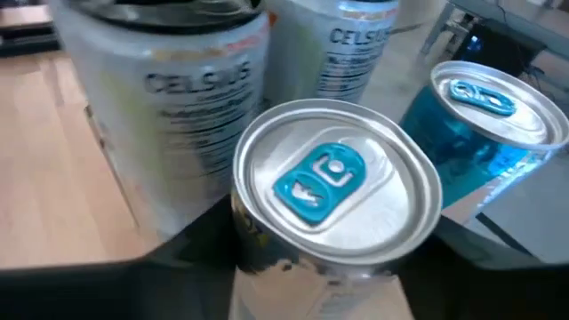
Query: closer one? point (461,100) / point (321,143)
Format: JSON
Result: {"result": "point (321,143)"}
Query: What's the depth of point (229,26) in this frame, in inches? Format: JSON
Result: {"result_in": 2.9}
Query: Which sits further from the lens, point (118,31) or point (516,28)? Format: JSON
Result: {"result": "point (516,28)"}
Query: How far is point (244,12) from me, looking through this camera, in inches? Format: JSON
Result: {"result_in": 3.1}
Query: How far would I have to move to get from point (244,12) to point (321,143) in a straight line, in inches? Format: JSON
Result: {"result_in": 1.7}
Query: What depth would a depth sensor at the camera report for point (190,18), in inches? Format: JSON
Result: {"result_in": 2.9}
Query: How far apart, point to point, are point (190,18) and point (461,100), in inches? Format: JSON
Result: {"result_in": 3.9}
